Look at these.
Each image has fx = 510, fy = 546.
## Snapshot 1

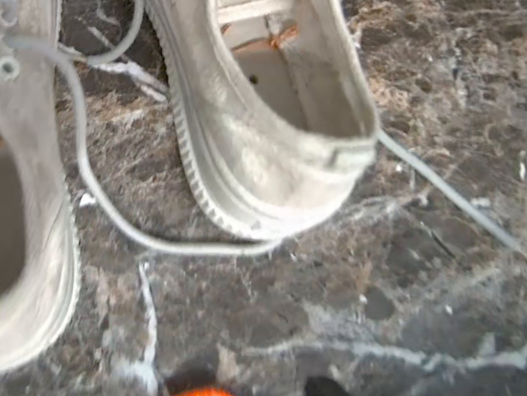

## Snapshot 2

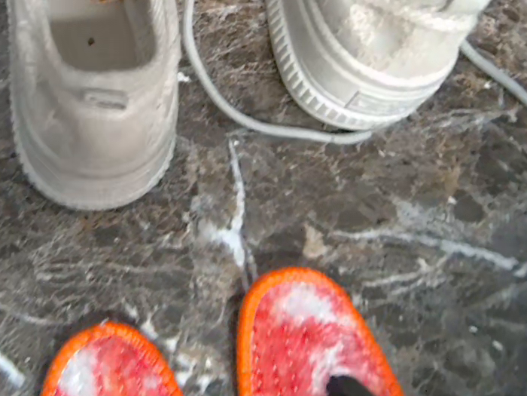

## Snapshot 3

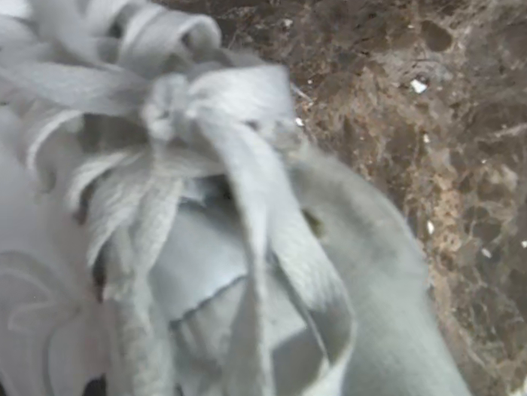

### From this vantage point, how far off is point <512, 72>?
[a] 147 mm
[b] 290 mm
[b]

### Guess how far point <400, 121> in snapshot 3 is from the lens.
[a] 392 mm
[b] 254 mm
[b]

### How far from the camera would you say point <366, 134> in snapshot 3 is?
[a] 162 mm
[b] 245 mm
[b]

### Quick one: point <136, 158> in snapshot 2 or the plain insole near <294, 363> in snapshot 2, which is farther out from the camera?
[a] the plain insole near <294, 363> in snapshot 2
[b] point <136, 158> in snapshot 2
[a]

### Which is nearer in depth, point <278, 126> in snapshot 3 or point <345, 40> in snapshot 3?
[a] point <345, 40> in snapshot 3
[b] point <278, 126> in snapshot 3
[b]

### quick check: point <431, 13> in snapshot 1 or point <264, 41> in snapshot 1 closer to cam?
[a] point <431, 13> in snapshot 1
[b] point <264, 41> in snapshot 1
[b]

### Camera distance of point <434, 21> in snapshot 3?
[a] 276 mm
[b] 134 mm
[a]

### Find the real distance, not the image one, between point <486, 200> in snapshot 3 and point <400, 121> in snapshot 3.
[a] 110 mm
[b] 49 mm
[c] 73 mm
[b]

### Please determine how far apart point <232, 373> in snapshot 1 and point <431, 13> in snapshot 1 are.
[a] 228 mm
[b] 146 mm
[a]

